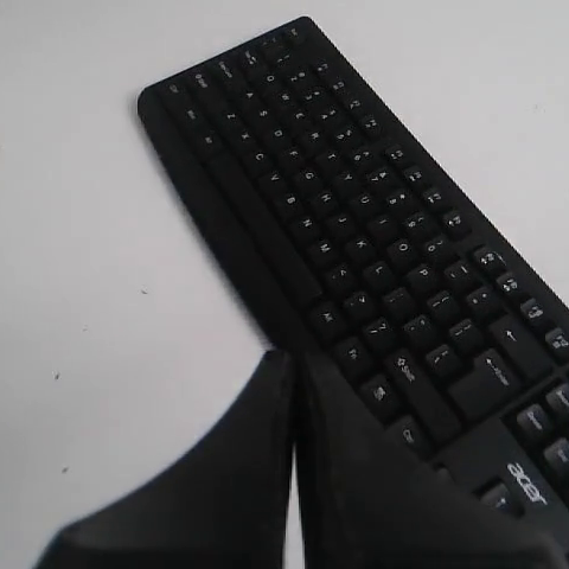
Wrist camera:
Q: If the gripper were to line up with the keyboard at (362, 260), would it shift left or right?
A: Right
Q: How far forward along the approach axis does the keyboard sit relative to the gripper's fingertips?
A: 8.3 in
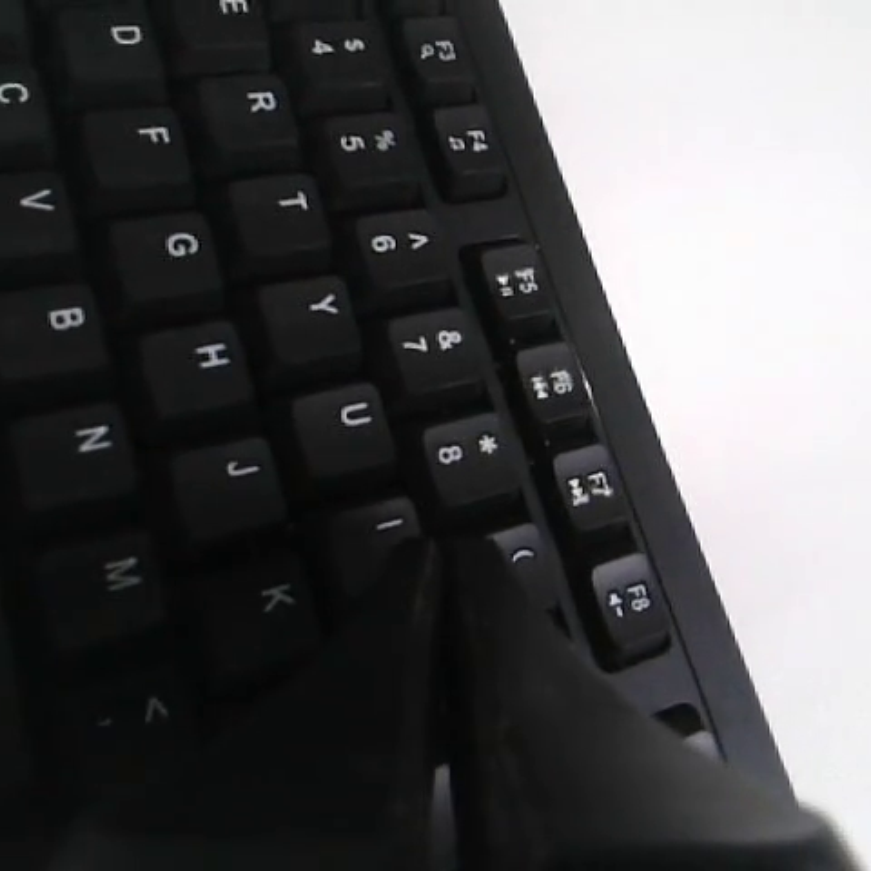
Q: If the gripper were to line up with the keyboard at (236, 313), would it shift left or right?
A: Left
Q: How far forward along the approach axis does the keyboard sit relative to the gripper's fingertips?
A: 1.5 in
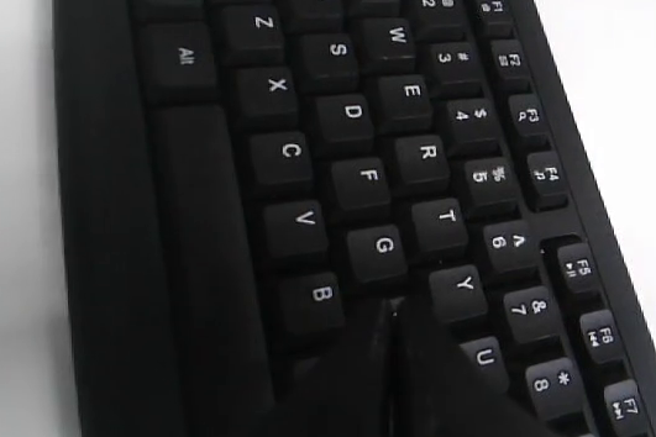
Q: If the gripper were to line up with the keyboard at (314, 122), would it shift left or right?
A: Left
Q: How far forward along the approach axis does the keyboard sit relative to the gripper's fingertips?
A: 2.3 in
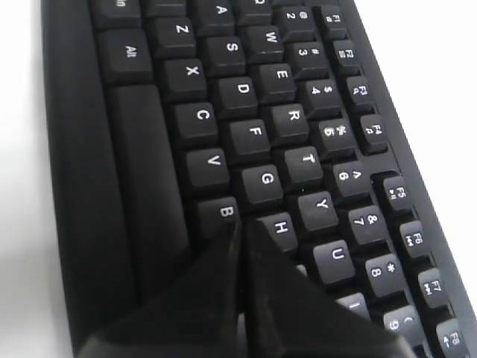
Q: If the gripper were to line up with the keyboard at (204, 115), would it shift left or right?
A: Left
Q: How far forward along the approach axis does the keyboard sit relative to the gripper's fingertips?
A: 1.4 in
